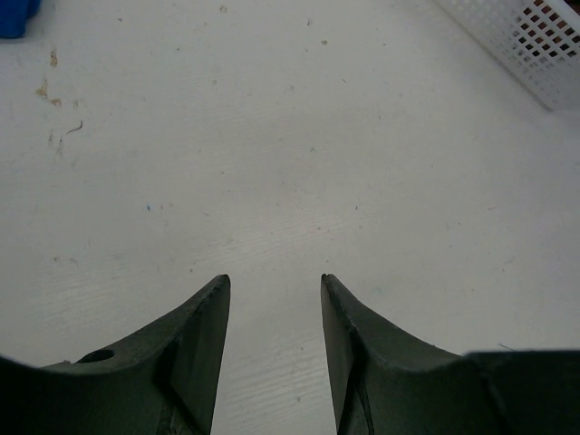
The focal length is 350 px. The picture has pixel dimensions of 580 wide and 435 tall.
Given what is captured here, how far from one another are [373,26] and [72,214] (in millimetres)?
359

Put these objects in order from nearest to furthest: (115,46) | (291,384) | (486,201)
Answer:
(291,384), (115,46), (486,201)

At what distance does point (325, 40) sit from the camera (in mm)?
374

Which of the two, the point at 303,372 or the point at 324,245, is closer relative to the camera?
the point at 303,372

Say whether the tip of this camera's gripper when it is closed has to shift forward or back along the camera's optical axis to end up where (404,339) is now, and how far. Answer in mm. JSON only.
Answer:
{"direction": "back", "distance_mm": 67}

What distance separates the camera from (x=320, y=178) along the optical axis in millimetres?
339

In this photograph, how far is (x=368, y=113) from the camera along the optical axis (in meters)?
0.368

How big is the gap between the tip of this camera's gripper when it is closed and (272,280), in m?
0.161

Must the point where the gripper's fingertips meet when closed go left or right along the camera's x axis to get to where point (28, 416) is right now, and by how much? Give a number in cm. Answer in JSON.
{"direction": "left", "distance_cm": 2.1}

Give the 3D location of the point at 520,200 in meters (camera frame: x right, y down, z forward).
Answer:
(0.253, -0.022, 0.393)

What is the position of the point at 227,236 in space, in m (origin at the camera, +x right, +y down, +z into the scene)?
(-0.059, 0.014, 0.306)

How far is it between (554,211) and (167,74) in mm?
441

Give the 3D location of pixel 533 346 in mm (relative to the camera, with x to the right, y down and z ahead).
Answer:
(244, 129, 358)

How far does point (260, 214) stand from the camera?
317mm

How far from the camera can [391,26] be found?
40.1cm

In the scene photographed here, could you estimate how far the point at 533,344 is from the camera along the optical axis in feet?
1.176

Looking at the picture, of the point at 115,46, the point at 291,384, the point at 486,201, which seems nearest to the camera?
the point at 291,384

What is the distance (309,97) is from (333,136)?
46mm

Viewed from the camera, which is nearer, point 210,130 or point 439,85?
point 210,130

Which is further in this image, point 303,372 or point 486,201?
point 486,201

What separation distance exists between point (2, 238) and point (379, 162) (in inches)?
12.95

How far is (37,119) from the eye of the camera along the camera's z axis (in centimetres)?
28.8

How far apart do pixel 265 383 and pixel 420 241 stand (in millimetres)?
198

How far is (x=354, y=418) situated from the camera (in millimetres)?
74

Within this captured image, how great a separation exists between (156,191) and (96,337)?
123 mm

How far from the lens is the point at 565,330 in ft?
1.220

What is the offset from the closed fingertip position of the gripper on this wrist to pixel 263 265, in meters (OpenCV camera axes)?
(-0.020, 0.014, 0.160)
